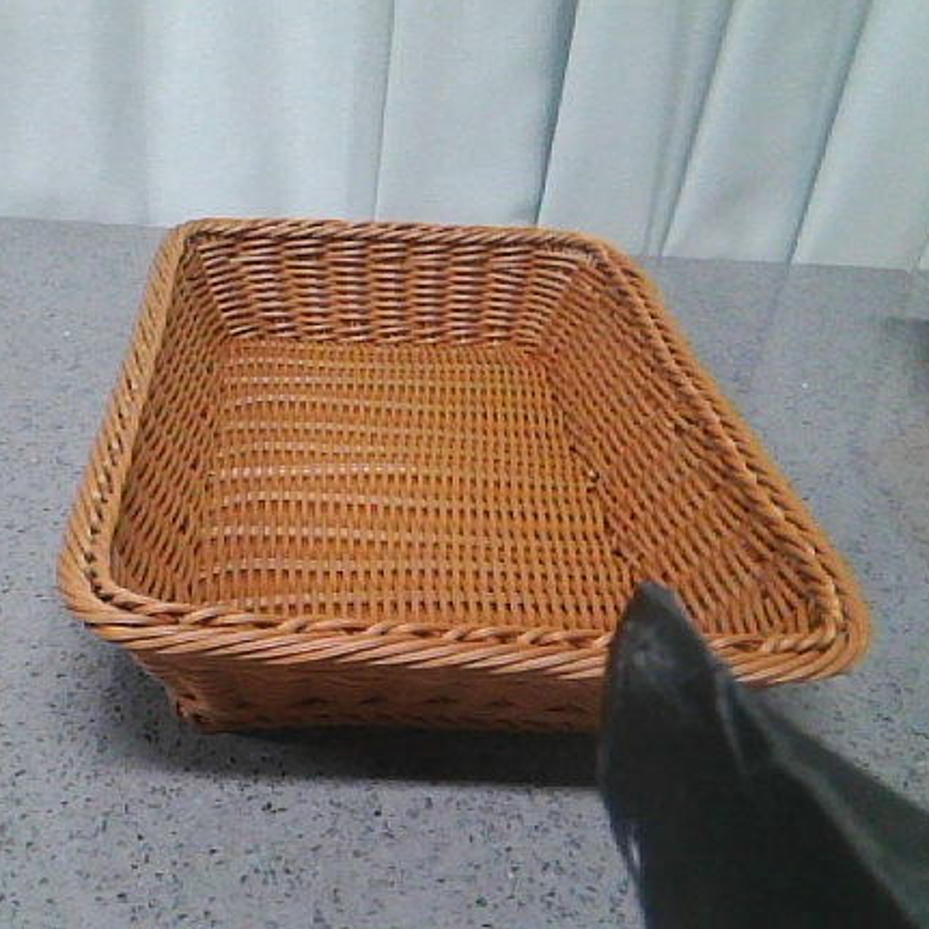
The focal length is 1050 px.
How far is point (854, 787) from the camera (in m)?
0.079
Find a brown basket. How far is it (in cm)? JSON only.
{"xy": [397, 460], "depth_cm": 47.6}
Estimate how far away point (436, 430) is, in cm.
50.2
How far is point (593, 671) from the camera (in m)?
0.290
